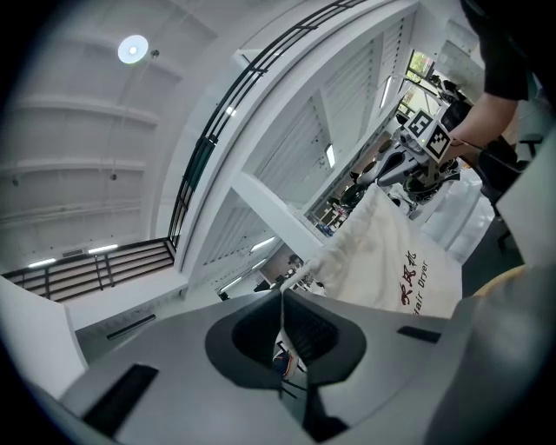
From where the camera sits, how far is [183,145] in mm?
2656

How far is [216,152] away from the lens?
4.363 feet

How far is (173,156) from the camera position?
8.621 feet

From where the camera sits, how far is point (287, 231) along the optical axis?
1.209 metres

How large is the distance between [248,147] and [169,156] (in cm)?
280.9

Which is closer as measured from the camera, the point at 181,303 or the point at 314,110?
the point at 314,110

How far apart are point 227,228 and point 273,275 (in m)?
4.800

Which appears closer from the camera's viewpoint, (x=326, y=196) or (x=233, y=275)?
(x=326, y=196)

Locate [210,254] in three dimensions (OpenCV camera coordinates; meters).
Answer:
(-1.619, 0.695, 2.804)

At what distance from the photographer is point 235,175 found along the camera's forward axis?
136.3cm

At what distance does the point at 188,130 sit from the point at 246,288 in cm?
678.8

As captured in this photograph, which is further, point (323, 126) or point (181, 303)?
point (181, 303)

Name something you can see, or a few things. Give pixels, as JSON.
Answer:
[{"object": "hair dryer bag", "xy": [394, 261]}]

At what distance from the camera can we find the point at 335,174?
3.477ft

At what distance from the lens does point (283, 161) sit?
220.3cm

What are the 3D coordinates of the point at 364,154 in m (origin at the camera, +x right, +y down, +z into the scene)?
(1.100, -0.921, 1.431)

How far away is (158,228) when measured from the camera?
3.508 m

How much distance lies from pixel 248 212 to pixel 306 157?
1.726m
